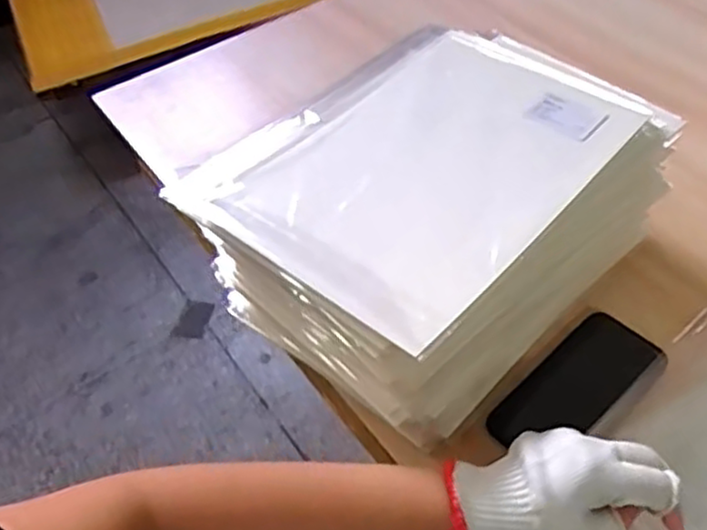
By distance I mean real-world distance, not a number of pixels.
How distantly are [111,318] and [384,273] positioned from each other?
4.498 feet

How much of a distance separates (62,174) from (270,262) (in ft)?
6.10

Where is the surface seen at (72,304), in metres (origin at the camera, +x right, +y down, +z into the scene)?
(-0.645, 0.094, 1.763)

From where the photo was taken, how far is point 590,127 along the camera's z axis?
555mm

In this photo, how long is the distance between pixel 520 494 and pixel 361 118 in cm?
32.9

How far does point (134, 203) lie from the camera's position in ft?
6.39

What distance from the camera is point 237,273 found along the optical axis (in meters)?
0.62

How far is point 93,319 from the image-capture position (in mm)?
1730

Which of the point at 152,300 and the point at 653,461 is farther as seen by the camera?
the point at 152,300

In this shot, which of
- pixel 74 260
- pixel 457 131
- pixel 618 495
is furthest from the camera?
pixel 74 260

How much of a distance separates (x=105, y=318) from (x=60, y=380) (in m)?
0.17

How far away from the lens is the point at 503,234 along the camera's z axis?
19.51 inches

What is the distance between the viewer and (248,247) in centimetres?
51.8

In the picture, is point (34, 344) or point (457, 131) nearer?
point (457, 131)

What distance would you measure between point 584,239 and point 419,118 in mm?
167

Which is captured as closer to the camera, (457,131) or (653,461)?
(653,461)

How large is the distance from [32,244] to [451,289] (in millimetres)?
1723

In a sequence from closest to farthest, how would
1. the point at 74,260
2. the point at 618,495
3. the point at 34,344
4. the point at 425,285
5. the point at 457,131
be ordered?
the point at 618,495 < the point at 425,285 < the point at 457,131 < the point at 34,344 < the point at 74,260

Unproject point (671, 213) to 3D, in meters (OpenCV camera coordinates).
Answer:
(0.293, -0.048, 0.631)

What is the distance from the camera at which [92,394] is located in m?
1.61

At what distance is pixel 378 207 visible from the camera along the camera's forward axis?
0.53 m

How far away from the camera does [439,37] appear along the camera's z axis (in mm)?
661

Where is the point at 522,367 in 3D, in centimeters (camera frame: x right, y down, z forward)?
(13.7, 8.3, 56.6)
